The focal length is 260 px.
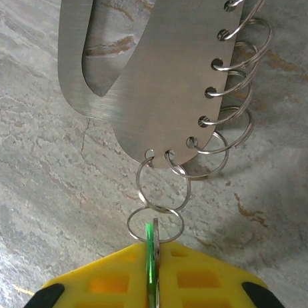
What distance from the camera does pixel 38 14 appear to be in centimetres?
12.6

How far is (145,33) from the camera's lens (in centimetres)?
10.7

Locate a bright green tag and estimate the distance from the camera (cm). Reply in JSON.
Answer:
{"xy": [148, 247], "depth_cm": 7.9}

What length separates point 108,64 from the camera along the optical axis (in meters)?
0.12

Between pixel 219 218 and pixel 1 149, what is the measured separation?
0.383ft

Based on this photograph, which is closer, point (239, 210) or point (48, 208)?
point (239, 210)

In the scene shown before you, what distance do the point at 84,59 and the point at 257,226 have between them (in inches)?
4.03

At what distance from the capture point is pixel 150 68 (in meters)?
0.11

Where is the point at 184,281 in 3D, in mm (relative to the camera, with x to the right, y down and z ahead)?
(8, 36, 72)

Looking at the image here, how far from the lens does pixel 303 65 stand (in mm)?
90

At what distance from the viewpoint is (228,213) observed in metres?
0.10

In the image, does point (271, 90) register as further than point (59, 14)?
No

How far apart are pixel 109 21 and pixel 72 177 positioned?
0.238 ft

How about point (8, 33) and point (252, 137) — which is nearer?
point (252, 137)

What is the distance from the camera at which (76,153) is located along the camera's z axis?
122mm

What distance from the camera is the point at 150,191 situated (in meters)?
0.11

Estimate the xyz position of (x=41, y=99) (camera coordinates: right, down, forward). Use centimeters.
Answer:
(-5.6, -2.7, 12.8)

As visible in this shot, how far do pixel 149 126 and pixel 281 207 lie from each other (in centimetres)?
5.9
